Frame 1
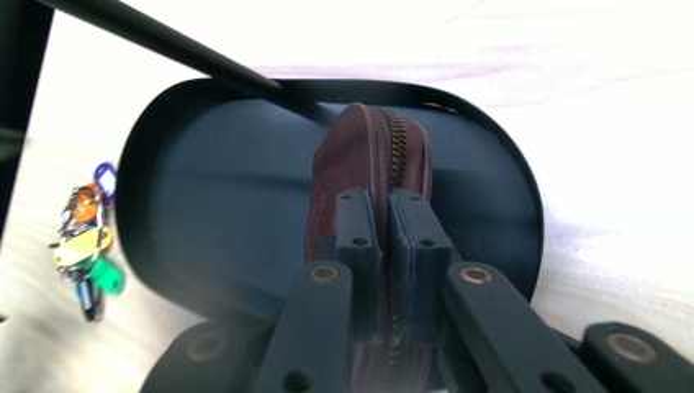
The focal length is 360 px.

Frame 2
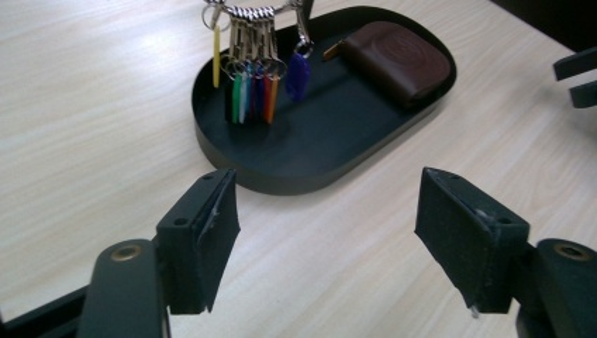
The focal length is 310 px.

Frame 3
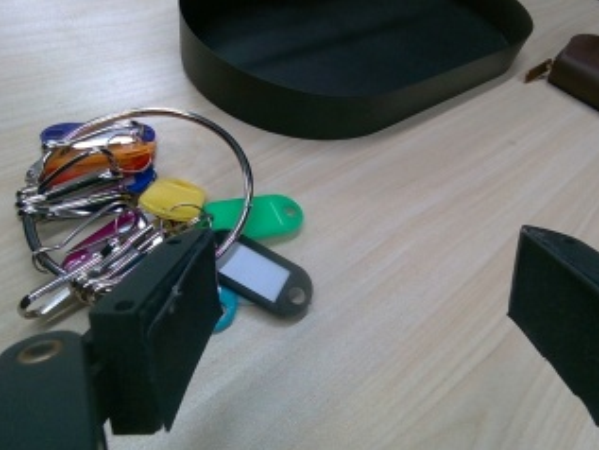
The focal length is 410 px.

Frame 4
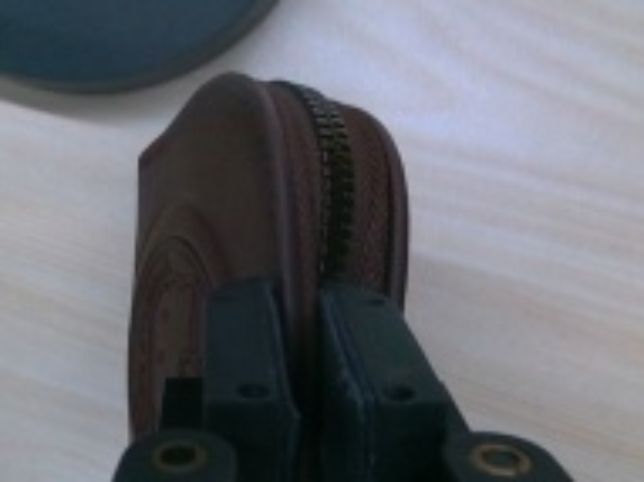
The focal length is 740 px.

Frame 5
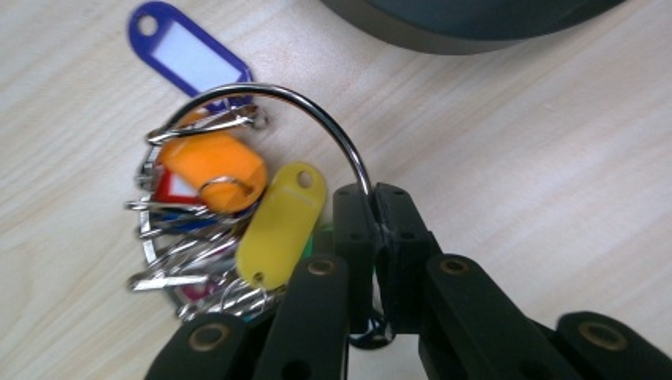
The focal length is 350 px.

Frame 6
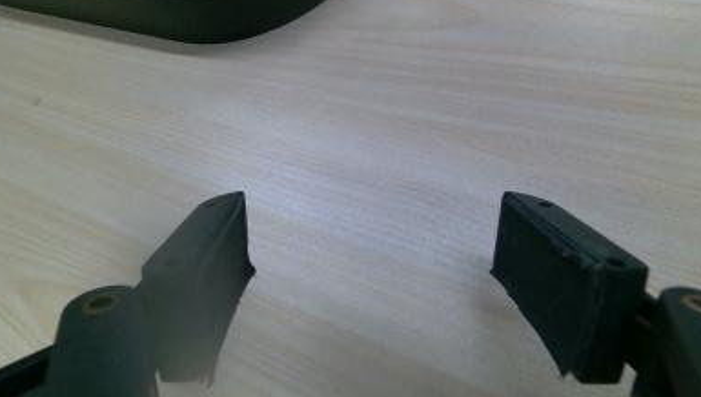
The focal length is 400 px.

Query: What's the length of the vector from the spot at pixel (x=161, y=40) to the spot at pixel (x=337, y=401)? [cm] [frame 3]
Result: Approx. 23.3cm
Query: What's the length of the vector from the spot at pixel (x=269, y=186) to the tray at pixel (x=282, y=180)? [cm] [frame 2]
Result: Approx. 1.5cm
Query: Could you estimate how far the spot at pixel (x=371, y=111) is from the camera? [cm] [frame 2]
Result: Approx. 30.7cm
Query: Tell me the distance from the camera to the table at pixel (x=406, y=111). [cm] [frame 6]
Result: Approx. 15.3cm
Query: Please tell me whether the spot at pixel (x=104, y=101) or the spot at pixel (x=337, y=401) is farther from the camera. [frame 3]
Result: The spot at pixel (x=104, y=101)
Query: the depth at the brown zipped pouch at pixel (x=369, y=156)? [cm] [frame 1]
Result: Approx. 11.8cm
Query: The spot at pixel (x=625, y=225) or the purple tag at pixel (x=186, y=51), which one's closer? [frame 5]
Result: The purple tag at pixel (x=186, y=51)
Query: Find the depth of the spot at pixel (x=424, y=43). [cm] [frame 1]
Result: Approx. 20.3cm
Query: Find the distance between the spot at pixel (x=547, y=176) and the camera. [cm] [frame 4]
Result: Approx. 24.5cm
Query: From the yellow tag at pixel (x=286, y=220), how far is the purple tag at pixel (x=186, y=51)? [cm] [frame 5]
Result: Approx. 6.8cm
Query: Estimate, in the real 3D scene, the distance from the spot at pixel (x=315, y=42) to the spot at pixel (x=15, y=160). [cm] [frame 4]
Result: Approx. 10.4cm
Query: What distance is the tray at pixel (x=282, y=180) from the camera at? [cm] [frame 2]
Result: Approx. 22.0cm
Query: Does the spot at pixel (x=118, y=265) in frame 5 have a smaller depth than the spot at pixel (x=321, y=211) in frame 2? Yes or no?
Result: Yes
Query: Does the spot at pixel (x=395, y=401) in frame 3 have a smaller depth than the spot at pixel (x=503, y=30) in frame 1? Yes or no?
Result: Yes
